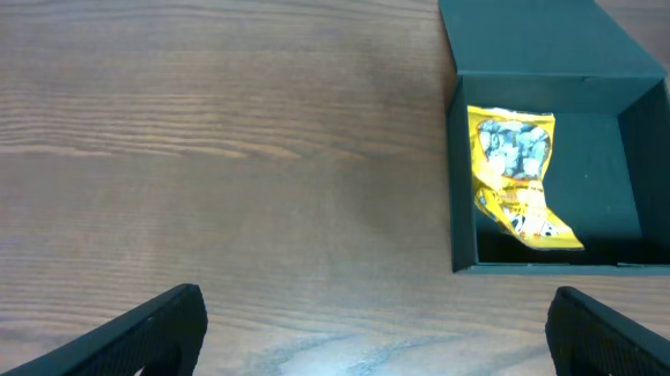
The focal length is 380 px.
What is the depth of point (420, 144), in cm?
42.3
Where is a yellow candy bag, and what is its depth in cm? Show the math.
Pixel: (510, 133)
Endpoints: (503, 110), (534, 247)
Span in pixels = √((534 − 503)² + (247 − 110)²) = 140 px
Real span ≈ 14.5 cm
Distance = focal length × real span / span in pixels = 380 × 14.5 / 140 = 39.4 cm
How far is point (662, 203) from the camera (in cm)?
35.6
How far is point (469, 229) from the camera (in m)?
0.32
